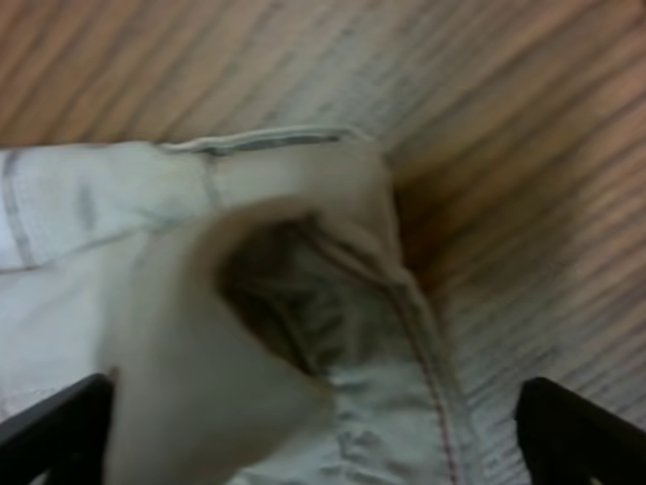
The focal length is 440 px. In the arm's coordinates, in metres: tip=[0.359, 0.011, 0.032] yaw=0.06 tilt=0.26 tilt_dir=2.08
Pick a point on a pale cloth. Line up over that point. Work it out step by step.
Pale cloth: at (49, 301)
Spot straight below the gripper: (329, 340)
Error right in the image ≈ -0.091 m
Error up in the image ≈ 0.006 m
Image right, in the arm's axes = (cos(yaw), sin(yaw)) = (cos(0.06), sin(0.06)) = (0.998, 0.060)
Image up, in the arm's axes = (-sin(yaw), cos(yaw)) = (-0.060, 0.998)
Move = error right * image right + error up * image up = -0.091 * (0.998, 0.060) + 0.006 * (-0.060, 0.998) = (-0.091, 0.001) m
Target = tip + move = (0.359, 0.011) + (-0.091, 0.001) = (0.268, 0.012) m
Length of the move = sqrt((-0.091)^2 + 0.001^2) = 0.091 m
Lined up before the move (within 0.02 m)? 0.091 >= 0.02, so no
